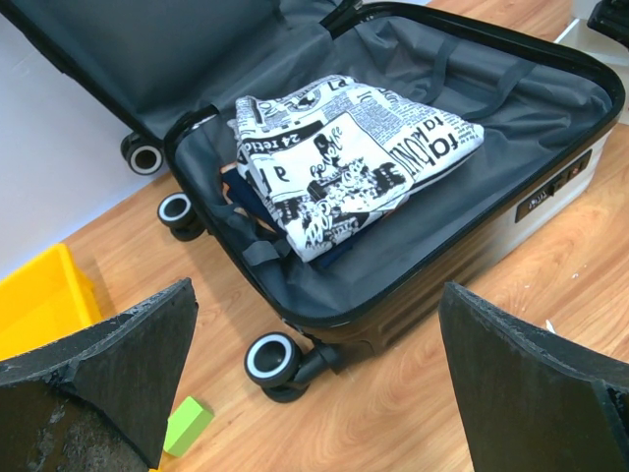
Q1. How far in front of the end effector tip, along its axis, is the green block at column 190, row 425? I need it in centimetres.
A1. 3.8 cm

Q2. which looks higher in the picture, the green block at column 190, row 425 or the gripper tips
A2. the gripper tips

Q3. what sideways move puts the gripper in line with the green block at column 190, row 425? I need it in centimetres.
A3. 12.7 cm to the left

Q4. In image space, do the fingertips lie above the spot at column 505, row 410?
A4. yes

